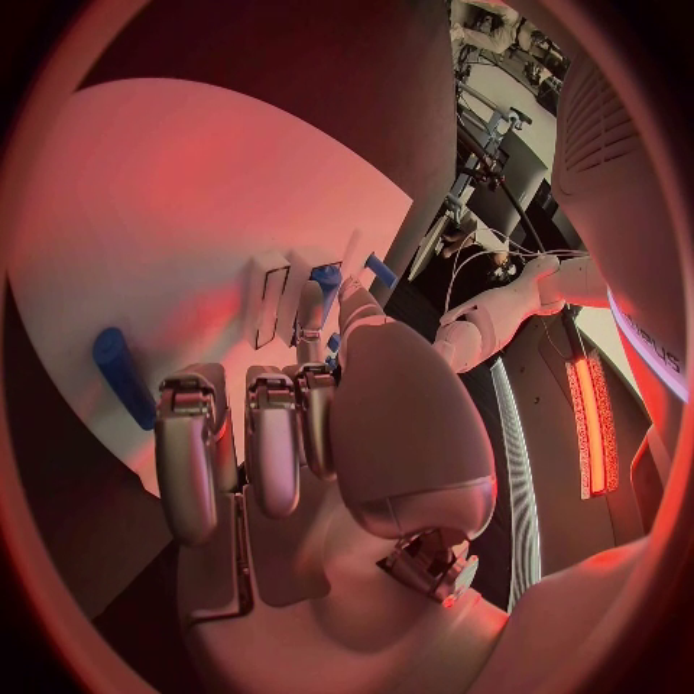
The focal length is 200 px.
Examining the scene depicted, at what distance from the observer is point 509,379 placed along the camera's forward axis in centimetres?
207.0

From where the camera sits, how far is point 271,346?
0.172 meters

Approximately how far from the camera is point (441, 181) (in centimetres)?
36.5

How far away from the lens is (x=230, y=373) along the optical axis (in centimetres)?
13.9

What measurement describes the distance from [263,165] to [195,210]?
0.034 meters

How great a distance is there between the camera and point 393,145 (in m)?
0.143

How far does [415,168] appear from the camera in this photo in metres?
0.213

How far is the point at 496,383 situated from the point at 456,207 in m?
2.327

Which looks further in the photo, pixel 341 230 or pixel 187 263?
pixel 341 230

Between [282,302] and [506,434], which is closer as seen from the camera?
[282,302]

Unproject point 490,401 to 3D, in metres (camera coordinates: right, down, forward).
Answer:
(1.922, 0.567, 2.039)

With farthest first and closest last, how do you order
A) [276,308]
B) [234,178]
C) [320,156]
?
1. [276,308]
2. [320,156]
3. [234,178]

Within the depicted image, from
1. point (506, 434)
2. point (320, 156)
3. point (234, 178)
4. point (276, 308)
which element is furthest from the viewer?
point (506, 434)

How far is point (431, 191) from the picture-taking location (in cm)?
34.5

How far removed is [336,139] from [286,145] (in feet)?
0.126

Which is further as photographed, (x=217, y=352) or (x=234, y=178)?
(x=217, y=352)

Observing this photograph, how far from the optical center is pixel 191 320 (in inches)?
3.26

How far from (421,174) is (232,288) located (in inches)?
11.85

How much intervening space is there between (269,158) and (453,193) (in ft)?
4.564

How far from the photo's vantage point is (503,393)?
207.6cm

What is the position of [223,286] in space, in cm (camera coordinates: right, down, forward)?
(-6.3, -2.6, 9.1)

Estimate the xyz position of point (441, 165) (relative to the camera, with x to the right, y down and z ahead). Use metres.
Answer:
(0.201, -0.293, 0.297)

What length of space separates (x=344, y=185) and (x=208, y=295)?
109 mm
